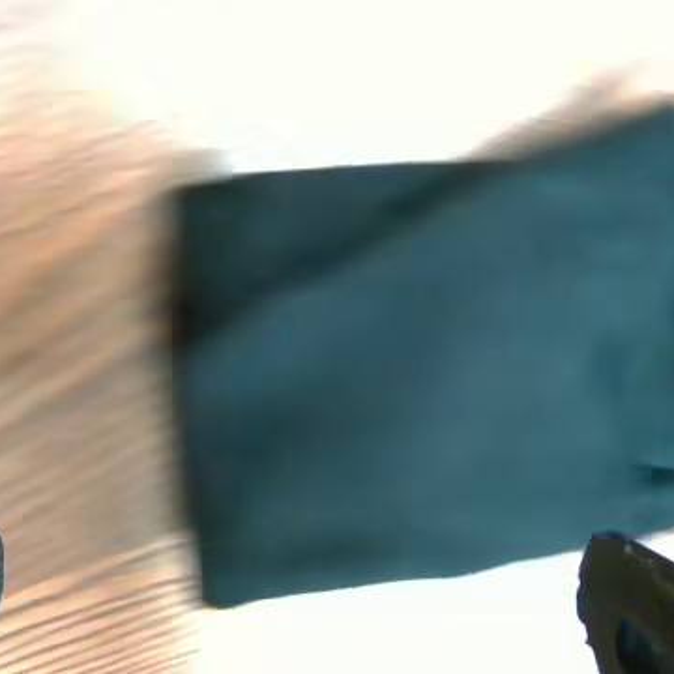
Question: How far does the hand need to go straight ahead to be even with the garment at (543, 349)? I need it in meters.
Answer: 0.133

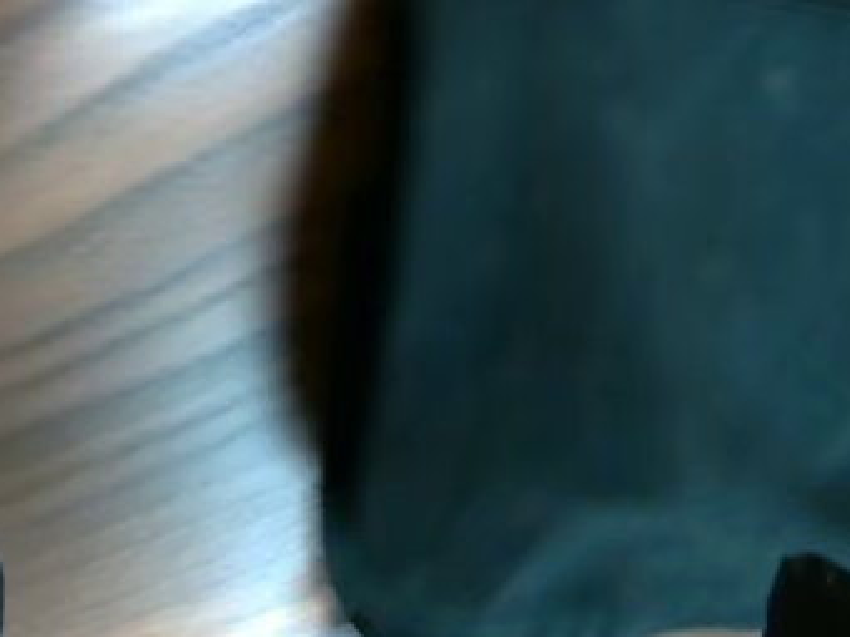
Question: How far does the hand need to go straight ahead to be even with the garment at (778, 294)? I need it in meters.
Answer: 0.072

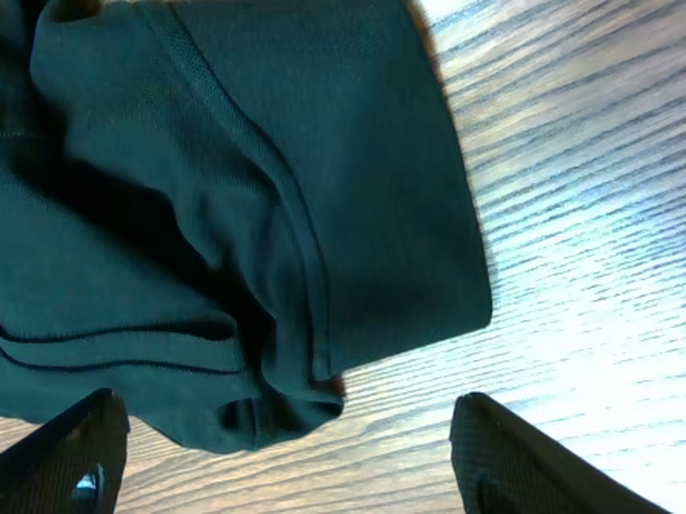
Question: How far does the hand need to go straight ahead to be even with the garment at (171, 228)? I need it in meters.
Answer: 0.092

